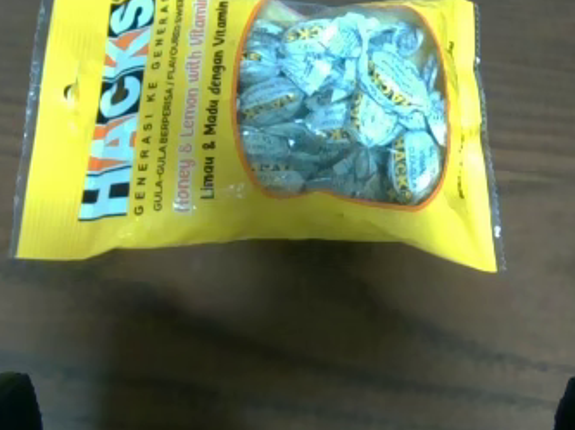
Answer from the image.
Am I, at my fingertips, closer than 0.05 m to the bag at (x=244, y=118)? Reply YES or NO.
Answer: NO
